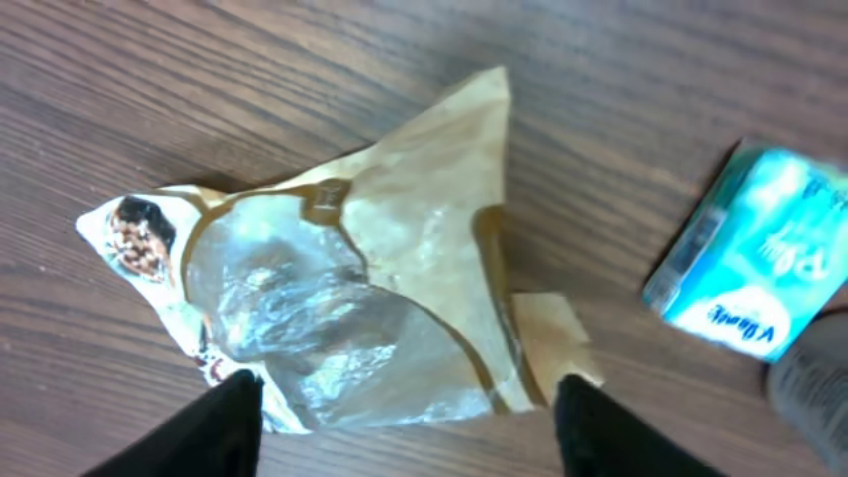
lateral move to align with the teal packet at pixel (755, 259): 4.8 inches to the right
the teal packet at pixel (755, 259) depth estimate: 6.1 inches
